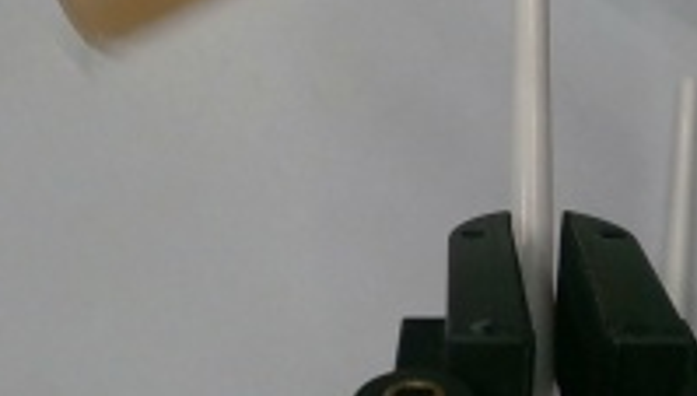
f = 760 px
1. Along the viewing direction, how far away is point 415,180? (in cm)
19.4
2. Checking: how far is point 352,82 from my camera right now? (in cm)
21.3
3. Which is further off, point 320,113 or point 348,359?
point 320,113
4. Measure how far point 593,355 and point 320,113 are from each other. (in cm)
14.6
